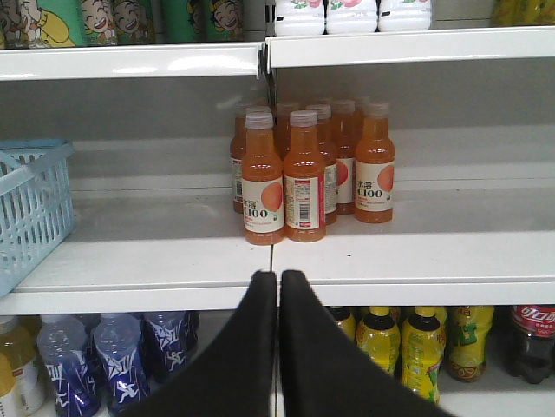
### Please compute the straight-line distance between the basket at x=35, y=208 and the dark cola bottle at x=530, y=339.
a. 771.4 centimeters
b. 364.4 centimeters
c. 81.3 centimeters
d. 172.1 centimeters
c

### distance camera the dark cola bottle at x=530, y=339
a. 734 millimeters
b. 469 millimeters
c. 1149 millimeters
a

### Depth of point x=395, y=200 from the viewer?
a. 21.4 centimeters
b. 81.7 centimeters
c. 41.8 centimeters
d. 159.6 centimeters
b

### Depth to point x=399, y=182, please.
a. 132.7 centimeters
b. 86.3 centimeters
b

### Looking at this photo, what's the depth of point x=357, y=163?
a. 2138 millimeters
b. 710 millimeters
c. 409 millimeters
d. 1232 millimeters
b

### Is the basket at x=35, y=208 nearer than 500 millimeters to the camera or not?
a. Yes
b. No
b

